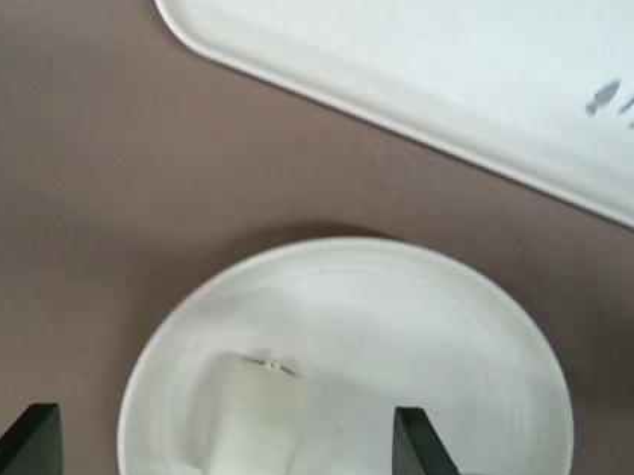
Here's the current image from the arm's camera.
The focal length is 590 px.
Am I supposed to move up or down in my camera frame to point at the bun? Answer: down
tcp to the bun along the approach axis, how far
Report lengths in mm. Answer: 82 mm
